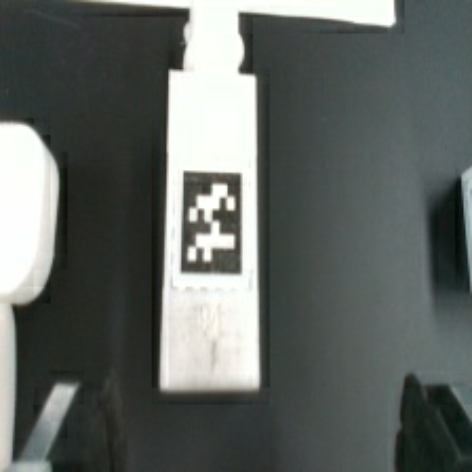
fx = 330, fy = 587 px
[request] Give me the width of the long white rectangular plastic bar, please.
[1] 1.1 cm
[2] 1.9 cm
[3] 0.7 cm
[4] 3.1 cm
[reply] 4
